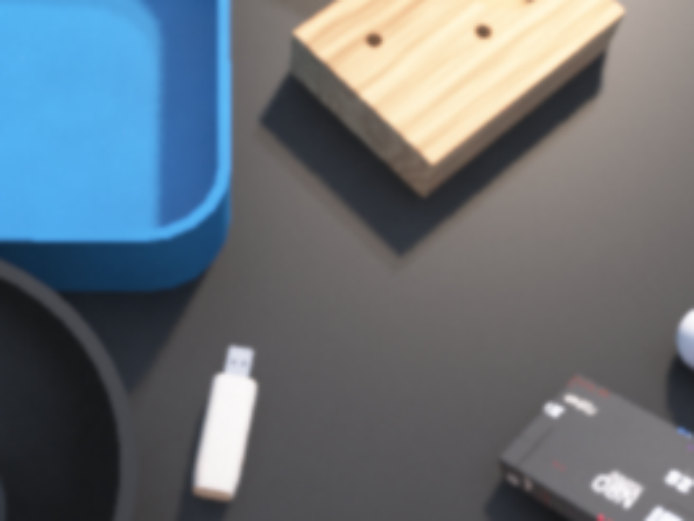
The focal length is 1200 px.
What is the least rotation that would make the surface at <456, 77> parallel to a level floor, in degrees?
0 degrees
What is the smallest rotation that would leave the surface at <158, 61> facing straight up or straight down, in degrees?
0 degrees
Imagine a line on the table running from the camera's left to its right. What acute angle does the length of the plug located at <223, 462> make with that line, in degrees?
81 degrees
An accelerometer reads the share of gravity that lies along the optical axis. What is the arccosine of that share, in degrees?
28 degrees
